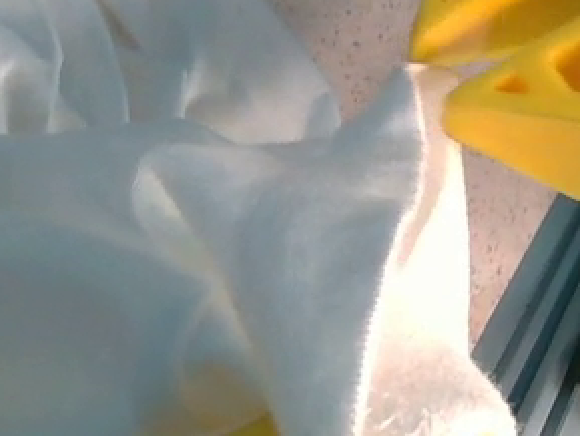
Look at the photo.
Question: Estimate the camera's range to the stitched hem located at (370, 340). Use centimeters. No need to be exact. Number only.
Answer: 8

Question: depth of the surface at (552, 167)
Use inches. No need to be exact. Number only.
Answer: 6

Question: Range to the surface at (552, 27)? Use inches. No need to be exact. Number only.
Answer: 7

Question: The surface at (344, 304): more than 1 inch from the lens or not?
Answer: yes

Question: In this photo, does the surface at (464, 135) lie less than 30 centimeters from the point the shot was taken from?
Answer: yes

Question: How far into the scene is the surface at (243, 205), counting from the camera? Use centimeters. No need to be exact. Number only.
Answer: 10

